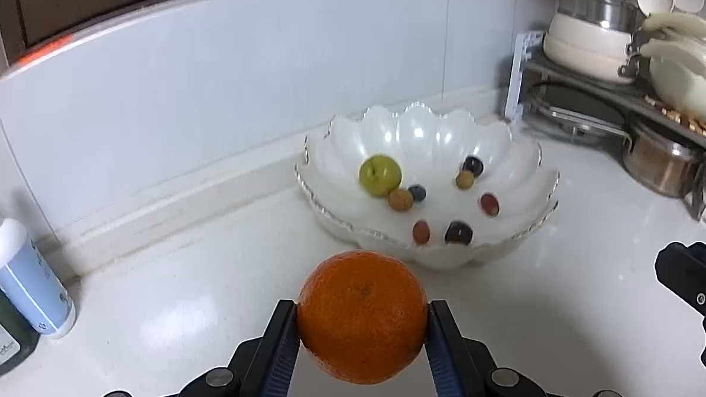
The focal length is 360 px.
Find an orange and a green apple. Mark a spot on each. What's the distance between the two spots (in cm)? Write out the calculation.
Orange: pixel (363, 307), depth ≈ 10.4 cm
Green apple: pixel (380, 174), depth ≈ 39.9 cm
Offset across the image ≈ 7.6 cm
Depth offset = 39.9 − 10.4 = 29.5 cm
Straight-line distance = √(offset across the image² + depth offset²) = √(7.6² + 29.5²) = 30.5 cm
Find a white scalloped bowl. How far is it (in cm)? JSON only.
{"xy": [429, 144], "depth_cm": 47.9}
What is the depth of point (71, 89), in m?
0.255
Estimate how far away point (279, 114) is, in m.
0.418
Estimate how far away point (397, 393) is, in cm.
25.1
